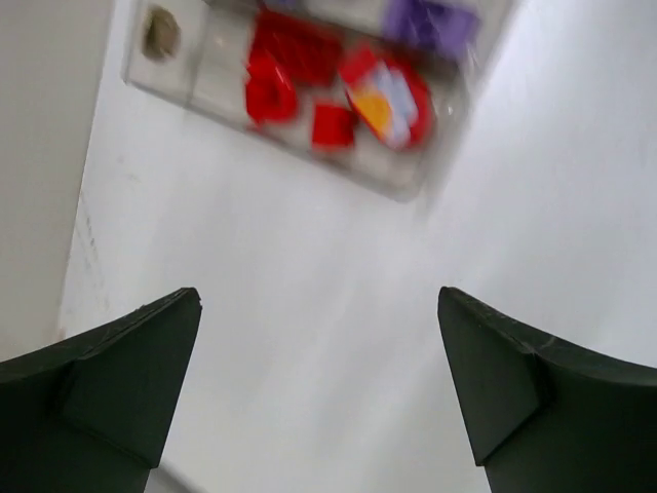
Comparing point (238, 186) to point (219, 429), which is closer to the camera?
point (238, 186)

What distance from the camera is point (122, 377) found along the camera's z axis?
0.098m

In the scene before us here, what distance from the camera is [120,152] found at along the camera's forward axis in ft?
1.278

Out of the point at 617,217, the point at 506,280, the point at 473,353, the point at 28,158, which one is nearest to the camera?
the point at 473,353

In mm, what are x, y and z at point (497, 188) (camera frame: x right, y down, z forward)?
(110, -42, 265)

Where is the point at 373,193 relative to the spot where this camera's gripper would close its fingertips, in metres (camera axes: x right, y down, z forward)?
(0.037, -0.060, 0.150)

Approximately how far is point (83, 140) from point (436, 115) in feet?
1.127

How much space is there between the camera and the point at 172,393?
0.128 m

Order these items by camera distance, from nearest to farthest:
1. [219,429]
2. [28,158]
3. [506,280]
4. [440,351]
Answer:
[506,280], [440,351], [28,158], [219,429]

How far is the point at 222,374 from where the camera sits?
1.294 feet

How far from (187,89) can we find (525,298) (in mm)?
316

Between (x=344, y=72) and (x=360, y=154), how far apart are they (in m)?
0.063

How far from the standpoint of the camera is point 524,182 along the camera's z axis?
0.848 feet

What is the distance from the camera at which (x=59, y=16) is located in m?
0.327

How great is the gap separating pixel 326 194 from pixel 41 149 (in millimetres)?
271

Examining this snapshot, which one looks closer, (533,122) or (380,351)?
(533,122)

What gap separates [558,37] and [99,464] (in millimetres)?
296

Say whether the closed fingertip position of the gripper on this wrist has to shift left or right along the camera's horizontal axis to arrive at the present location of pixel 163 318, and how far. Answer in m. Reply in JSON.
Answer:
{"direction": "left", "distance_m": 0.045}

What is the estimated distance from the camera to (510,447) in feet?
0.298

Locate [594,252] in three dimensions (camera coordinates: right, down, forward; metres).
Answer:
(0.166, 0.000, 0.250)

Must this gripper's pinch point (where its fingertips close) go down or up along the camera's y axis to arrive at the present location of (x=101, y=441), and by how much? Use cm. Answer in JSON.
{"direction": "down", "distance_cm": 2.6}

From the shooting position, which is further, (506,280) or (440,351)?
(440,351)

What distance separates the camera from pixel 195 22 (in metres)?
0.321

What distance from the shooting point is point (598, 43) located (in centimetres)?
22.9

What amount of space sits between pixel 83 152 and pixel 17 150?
6.3 centimetres

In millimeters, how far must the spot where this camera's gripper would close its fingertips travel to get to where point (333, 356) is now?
204

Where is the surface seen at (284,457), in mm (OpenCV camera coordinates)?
(-45, 197, 384)
